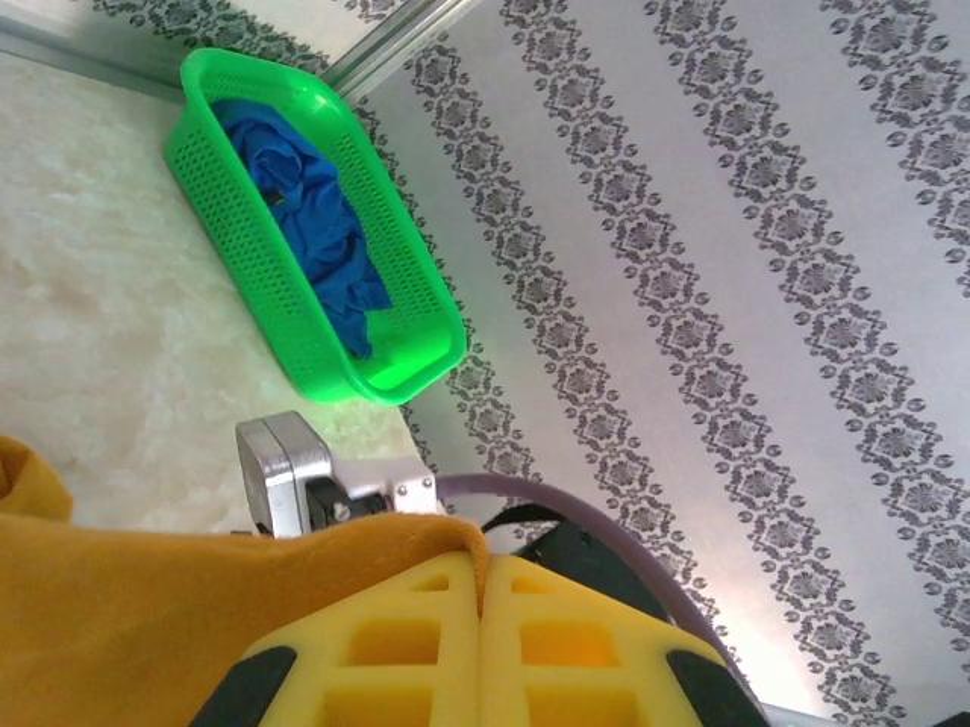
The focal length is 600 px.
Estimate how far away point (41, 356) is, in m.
0.409
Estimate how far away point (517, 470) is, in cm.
76.2
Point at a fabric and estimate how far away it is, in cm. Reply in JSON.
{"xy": [691, 211], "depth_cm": 63.0}
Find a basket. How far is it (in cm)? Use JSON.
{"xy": [416, 336], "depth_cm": 75.4}
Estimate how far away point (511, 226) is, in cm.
71.9
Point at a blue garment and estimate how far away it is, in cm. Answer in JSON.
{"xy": [294, 177], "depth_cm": 58.8}
